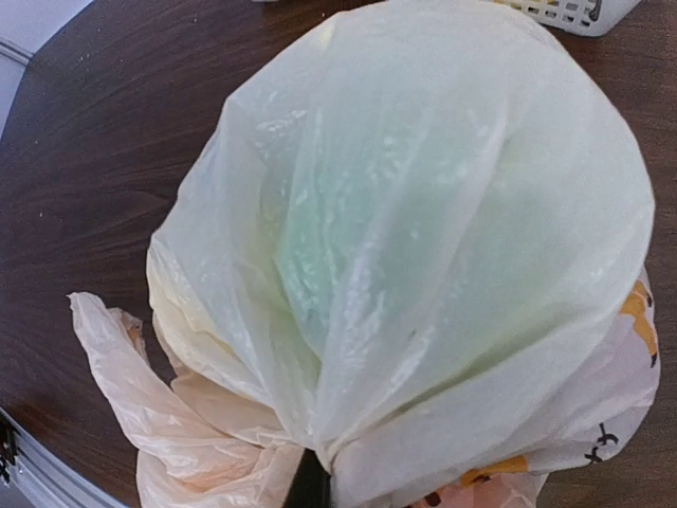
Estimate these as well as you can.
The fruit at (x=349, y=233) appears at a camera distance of eight centimetres.
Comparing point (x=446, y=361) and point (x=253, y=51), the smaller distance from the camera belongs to point (x=446, y=361).
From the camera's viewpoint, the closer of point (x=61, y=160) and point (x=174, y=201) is point (x=174, y=201).
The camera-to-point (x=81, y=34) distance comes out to forty centimetres.
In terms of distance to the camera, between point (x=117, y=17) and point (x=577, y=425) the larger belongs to point (x=117, y=17).
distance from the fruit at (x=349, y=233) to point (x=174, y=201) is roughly twenty-one centimetres
